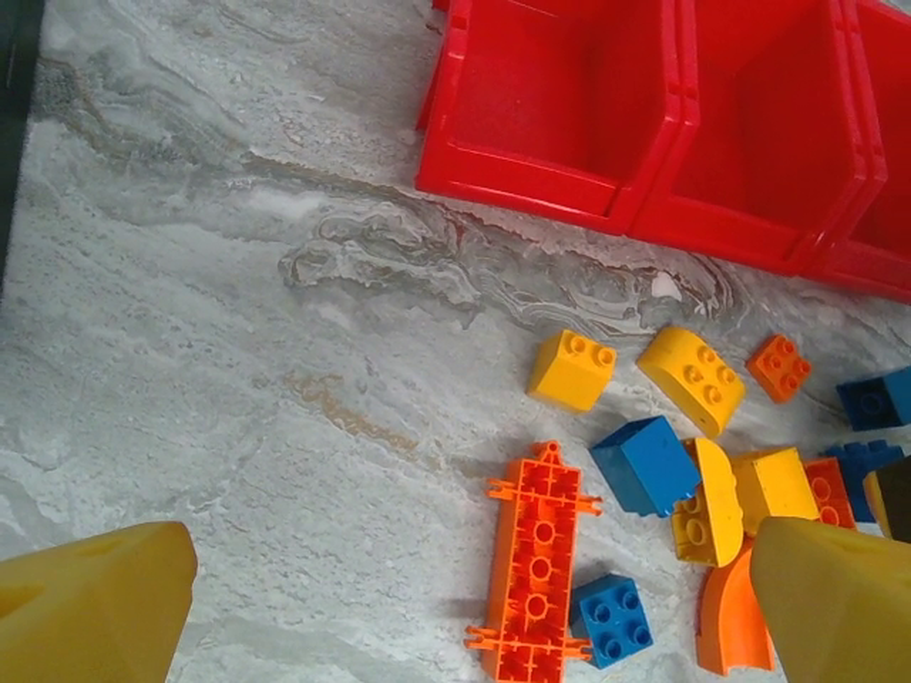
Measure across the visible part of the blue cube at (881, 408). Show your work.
True size ≈ 3.1 cm
Opposite edges: (873, 378), (886, 426)
Size in the image = sqrt((886 - 873)^2 + (426 - 378)^2) = 50 px
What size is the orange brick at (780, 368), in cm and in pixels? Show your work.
True size ≈ 3.4 cm
Opposite edges: (760, 348), (799, 387)
Size in the image = sqrt((799 - 760)^2 + (387 - 348)^2) = 55 px
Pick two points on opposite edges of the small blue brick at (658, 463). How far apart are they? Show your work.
True size ≈ 4.4 cm
Opposite edges: (612, 491), (684, 448)
Size in the image = sqrt((684 - 612)^2 + (491 - 448)^2) = 84 px
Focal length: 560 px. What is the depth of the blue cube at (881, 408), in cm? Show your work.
Distance = focal length * true size / size in the image = 560 * 3.1 / 50 = 34.7 cm
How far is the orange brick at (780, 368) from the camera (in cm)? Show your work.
Distance = focal length * true size / size in the image = 560 * 3.4 / 55 = 34.6 cm
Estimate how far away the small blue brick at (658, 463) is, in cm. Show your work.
Distance = focal length * true size / size in the image = 560 * 4.4 / 84 = 29.3 cm
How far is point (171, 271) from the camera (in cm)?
26.2
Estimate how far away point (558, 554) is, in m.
0.266
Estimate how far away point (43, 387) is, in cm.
23.5
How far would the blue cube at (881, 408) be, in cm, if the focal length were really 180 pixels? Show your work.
Distance = focal length * true size / size in the image = 180 * 3.1 / 50 = 11.2 cm
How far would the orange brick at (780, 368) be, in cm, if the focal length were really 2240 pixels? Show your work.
Distance = focal length * true size / size in the image = 2240 * 3.4 / 55 = 138.5 cm
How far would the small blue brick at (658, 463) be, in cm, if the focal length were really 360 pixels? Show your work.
Distance = focal length * true size / size in the image = 360 * 4.4 / 84 = 18.9 cm
